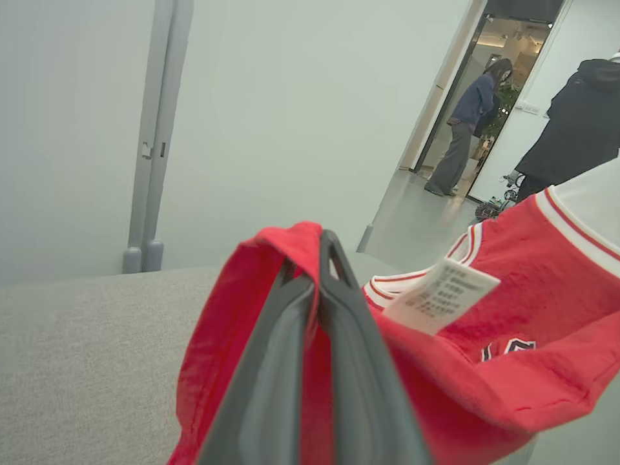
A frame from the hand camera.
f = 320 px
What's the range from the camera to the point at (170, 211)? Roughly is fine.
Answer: 30 inches
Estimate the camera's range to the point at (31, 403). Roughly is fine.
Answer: 11 inches
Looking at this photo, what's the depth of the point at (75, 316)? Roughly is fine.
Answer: 15 inches
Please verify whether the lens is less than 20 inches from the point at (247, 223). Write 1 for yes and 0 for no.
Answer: 0
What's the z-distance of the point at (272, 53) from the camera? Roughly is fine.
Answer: 28 inches
